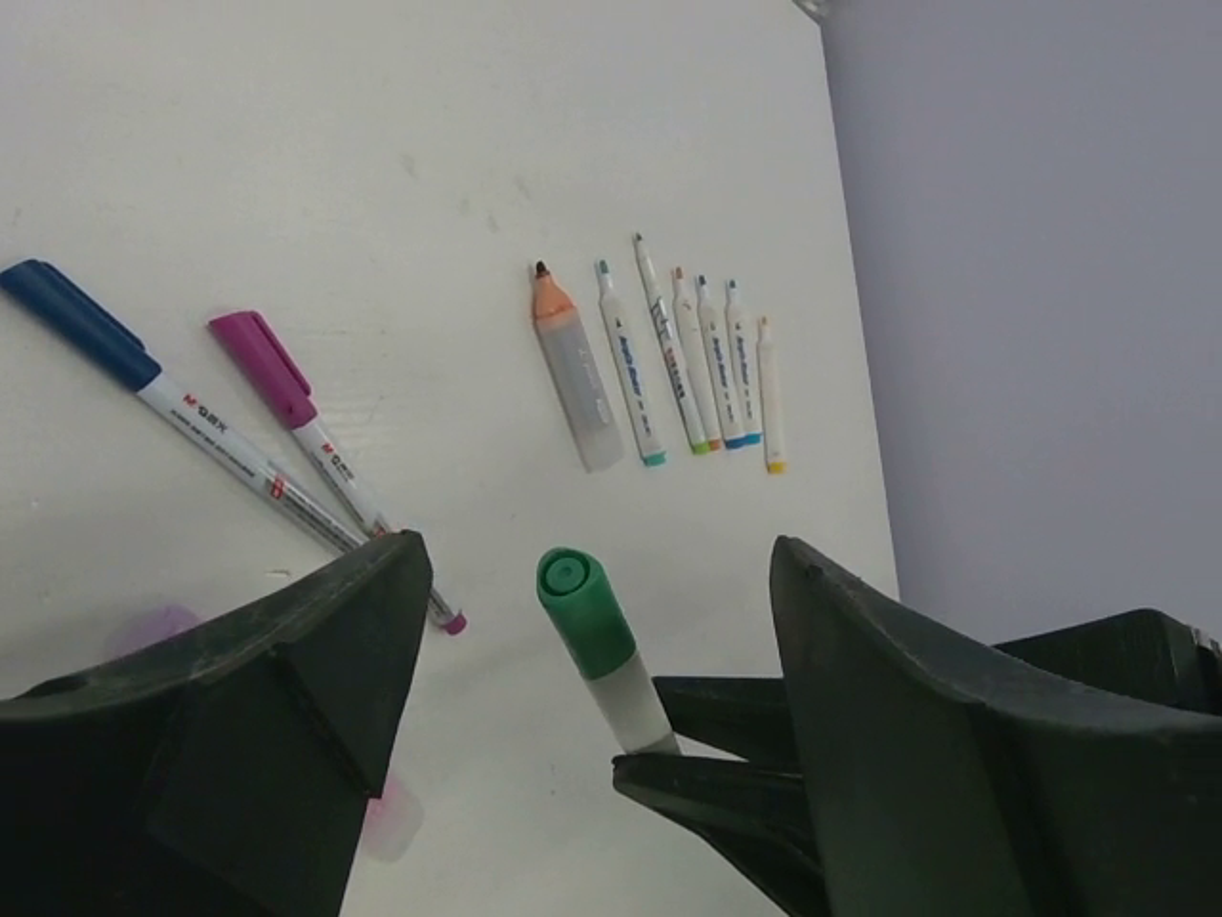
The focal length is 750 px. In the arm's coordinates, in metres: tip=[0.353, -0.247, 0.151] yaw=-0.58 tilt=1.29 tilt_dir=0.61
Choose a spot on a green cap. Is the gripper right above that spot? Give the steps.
Green cap: at (579, 602)
Where the gripper would land: (252, 572)
Error right in the picture ~ -0.013 m (measured parallel to the ground, though from here the point appears right of the landing spot)
Error up in the picture ~ -0.012 m
Picture right, in the arm's axes = (cos(yaw), sin(yaw)) = (cos(-0.58), sin(-0.58)) = (0.836, -0.548)
Picture up, in the arm's axes = (-sin(yaw), cos(yaw)) = (0.548, 0.836)
Move = error right * picture right + error up * picture up = -0.013 * (0.836, -0.548) + (-0.012) * (0.548, 0.836) = (-0.017, -0.003) m
Target = tip + move = (0.353, -0.247) + (-0.017, -0.003) = (0.336, -0.250) m
Distance to move = sqrt((-0.017)**2 + (-0.003)**2) = 0.017 m
Lined up (within 0.02 m)? 0.017 < 0.02, so yes
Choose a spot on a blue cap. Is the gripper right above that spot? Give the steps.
Blue cap: at (31, 281)
Where the gripper would land: (252, 572)
Error right in the picture ~ -0.072 m
Error up in the picture ~ 0.069 m
Picture right, in the arm's axes = (cos(yaw), sin(yaw)) = (cos(-0.58), sin(-0.58)) = (0.836, -0.548)
Picture up, in the arm's axes = (-sin(yaw), cos(yaw)) = (0.548, 0.836)
Move = error right * picture right + error up * picture up = -0.072 * (0.836, -0.548) + 0.069 * (0.548, 0.836) = (-0.022, 0.097) m
Target = tip + move = (0.353, -0.247) + (-0.022, 0.097) = (0.331, -0.150) m
Distance to move = sqrt((-0.022)**2 + 0.097**2) = 0.099 m
Lined up (within 0.02 m)? 0.099 >= 0.02, so no
